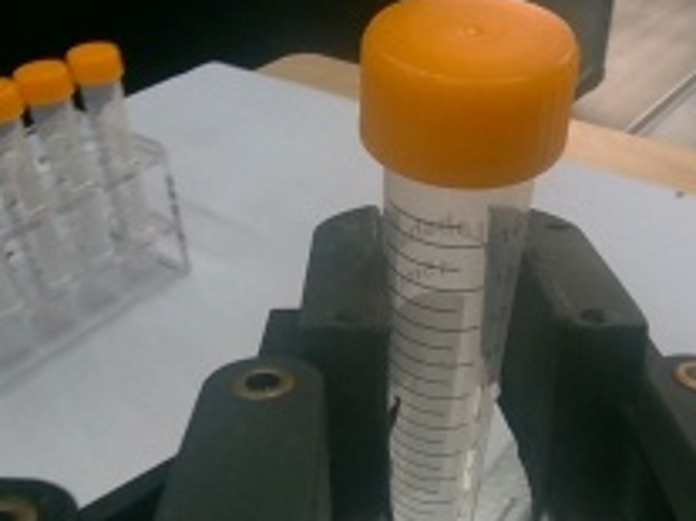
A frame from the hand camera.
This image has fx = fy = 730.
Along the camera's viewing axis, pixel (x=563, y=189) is 44cm out.
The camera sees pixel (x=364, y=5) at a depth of 140cm.
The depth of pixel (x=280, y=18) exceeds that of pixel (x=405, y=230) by 124cm.
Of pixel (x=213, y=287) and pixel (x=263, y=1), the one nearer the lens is pixel (x=213, y=287).
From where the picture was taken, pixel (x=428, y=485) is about 11cm away.
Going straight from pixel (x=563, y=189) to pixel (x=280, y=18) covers 100cm.
